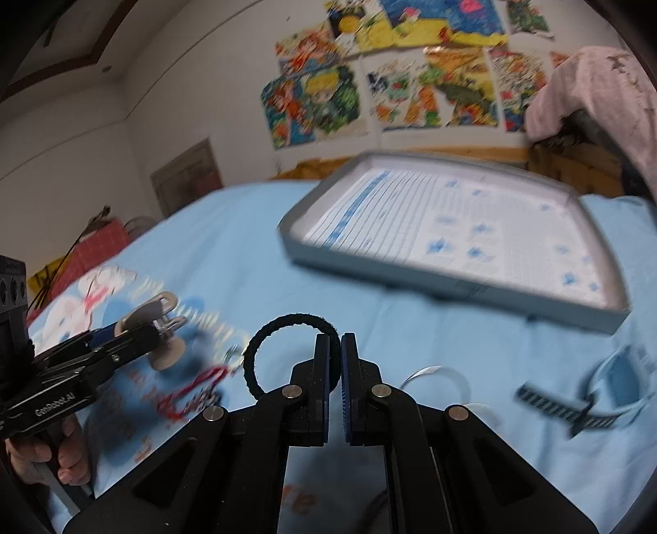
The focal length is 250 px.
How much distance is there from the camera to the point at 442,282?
0.597 feet

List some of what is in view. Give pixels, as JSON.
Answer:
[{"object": "grey tray", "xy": [448, 267]}, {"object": "black hair tie", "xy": [263, 349]}]

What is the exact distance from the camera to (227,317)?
228mm

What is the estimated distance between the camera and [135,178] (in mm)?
1750

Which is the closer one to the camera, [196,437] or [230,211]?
[196,437]

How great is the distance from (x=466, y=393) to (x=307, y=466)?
10.6 cm

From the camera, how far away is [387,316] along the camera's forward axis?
200 millimetres

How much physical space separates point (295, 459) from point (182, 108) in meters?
1.93

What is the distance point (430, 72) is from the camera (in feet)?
2.34

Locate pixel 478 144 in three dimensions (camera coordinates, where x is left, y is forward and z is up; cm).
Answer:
(-60.8, 81.1, 54.6)

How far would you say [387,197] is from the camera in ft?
1.03

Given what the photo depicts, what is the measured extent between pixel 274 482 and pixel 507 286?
0.18m

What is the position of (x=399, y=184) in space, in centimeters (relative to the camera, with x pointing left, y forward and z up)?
(-9.8, 33.8, 13.2)

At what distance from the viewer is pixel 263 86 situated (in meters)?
0.99

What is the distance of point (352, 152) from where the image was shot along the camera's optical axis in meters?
1.06

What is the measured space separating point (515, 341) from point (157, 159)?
92.58 inches

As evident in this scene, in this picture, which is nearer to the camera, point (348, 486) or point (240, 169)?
point (348, 486)

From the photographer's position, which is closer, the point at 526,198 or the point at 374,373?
the point at 374,373
